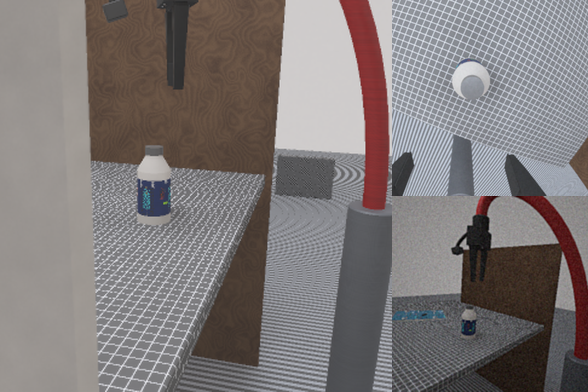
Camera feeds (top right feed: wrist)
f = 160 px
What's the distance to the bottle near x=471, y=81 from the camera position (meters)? 0.196 meters.
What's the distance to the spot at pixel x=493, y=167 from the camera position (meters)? 1.220 meters.
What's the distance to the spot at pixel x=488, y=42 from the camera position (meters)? 0.305 meters.
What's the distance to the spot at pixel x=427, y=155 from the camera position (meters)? 1.098 meters.
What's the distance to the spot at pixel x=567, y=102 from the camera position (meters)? 0.379 meters.
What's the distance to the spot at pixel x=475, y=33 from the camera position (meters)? 0.295 meters.
